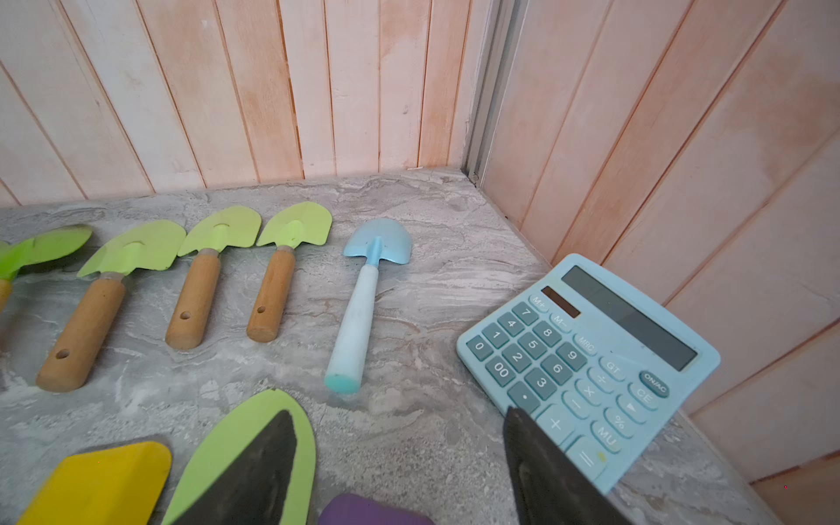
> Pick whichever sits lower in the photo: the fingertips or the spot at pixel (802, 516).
the spot at pixel (802, 516)
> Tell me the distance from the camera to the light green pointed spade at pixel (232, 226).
0.314 m
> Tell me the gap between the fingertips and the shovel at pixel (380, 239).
0.219 m
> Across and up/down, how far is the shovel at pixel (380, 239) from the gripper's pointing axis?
0.026 m to the left and 0.030 m down
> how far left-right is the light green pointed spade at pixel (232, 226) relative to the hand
0.185 m to the left
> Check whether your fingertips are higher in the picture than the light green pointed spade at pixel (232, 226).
no
